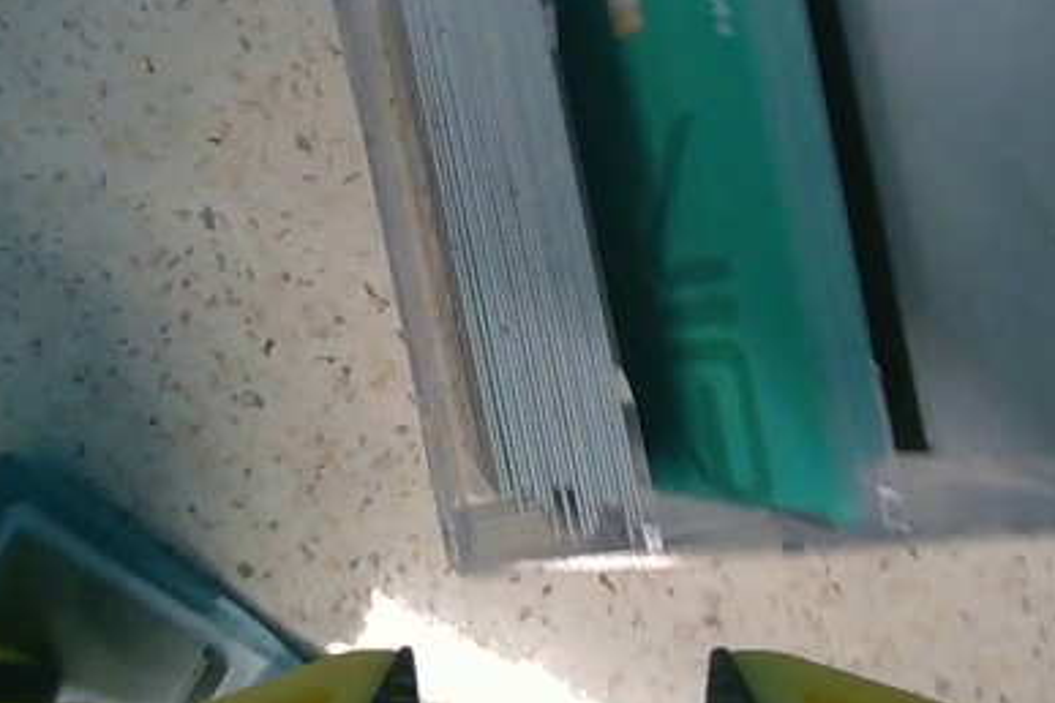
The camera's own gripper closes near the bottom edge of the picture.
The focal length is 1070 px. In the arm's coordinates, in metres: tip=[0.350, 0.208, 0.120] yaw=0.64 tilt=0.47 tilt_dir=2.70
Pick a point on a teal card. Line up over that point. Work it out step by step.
Teal card: pixel (721, 186)
Where the gripper would land: (652, 540)
Gap right in the image ≈ 0.009 m
Gap up in the image ≈ 0.048 m
Image right, in the arm's axes = (cos(yaw), sin(yaw)) = (cos(0.64), sin(0.64)) = (0.802, 0.597)
Image up, in the arm's axes = (-sin(yaw), cos(yaw)) = (-0.597, 0.802)
Move = gap right × image right + gap up × image up = 0.009 × (0.802, 0.597) + 0.048 × (-0.597, 0.802) = (-0.021, 0.044) m
New position = tip + move = (0.350, 0.208) + (-0.021, 0.044) = (0.329, 0.252) m
Distance to move = √((-0.021)² + 0.044²) = 0.049 m
Lined up before the move (within 0.02 m)? 0.049 ≥ 0.02, so no
